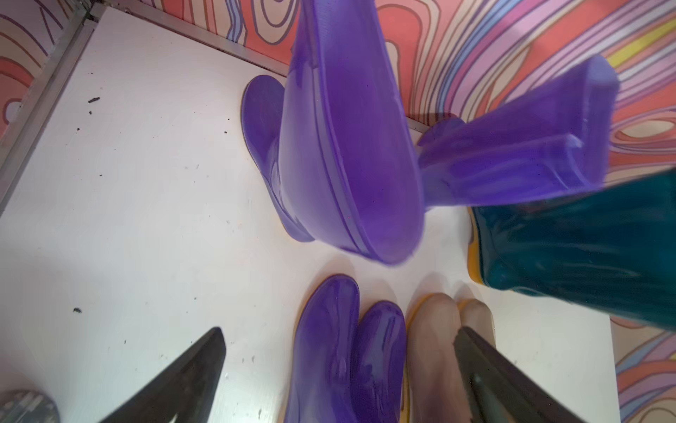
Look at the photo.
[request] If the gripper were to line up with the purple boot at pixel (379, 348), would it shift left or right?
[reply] I'd say right.
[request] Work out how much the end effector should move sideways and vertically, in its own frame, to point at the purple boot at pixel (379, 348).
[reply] It's 5.6 centimetres to the right and 22.4 centimetres down in the gripper's frame.
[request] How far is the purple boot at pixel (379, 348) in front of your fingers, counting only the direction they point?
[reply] Estimated 14.8 centimetres.
